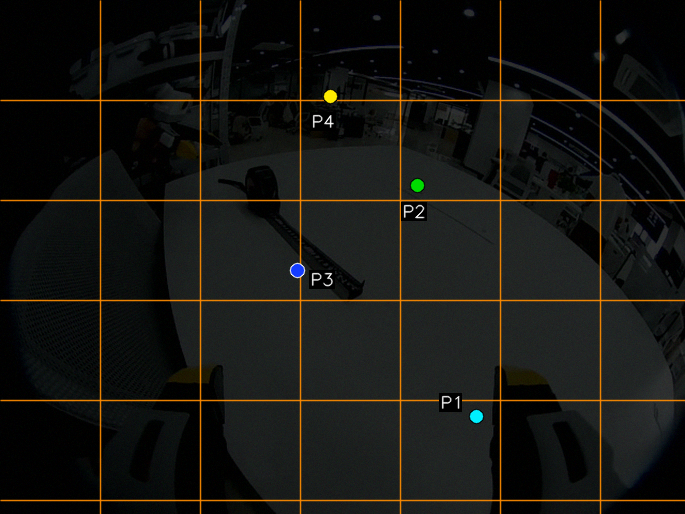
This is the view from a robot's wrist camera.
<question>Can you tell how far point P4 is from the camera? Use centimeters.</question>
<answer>508.5</answer>
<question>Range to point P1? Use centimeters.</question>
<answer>17.7</answer>
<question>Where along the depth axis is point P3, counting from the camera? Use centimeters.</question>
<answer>30.9</answer>
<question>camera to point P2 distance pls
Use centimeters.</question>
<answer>65.5</answer>
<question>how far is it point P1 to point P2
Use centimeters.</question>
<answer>63.1</answer>
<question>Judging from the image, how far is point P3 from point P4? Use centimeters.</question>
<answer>667.9</answer>
